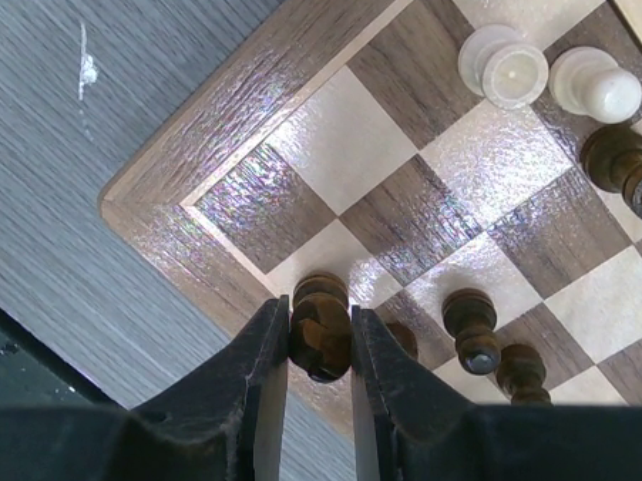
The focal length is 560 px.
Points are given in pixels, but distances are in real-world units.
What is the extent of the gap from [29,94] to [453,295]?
14.9 centimetres

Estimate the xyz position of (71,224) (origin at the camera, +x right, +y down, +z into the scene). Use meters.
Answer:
(-0.089, -0.006, 0.199)

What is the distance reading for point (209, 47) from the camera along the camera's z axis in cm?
17.0

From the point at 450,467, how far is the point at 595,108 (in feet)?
0.33

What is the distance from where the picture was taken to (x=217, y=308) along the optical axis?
179 mm

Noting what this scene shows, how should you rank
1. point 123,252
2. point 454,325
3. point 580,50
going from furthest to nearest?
point 123,252 > point 454,325 > point 580,50

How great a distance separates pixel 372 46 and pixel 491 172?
47mm

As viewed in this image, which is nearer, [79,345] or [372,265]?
[372,265]

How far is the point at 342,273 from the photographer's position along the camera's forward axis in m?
0.17

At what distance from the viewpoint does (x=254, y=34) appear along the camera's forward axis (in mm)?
144

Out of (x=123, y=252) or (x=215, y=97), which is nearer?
(x=215, y=97)

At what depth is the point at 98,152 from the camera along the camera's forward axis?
18.7cm

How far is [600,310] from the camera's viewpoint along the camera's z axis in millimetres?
166

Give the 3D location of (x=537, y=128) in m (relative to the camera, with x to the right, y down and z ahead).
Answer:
(0.057, -0.029, 0.146)

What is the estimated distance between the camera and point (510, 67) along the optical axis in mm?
112

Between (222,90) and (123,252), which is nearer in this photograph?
(222,90)

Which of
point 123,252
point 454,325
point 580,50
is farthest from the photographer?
point 123,252

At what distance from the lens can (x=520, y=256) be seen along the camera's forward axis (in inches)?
6.36

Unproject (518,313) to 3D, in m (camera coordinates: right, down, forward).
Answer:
(0.061, 0.022, 0.169)

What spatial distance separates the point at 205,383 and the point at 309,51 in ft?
0.30

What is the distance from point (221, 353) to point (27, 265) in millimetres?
139

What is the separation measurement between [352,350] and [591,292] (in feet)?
0.27

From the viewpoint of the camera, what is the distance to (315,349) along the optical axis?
137 mm
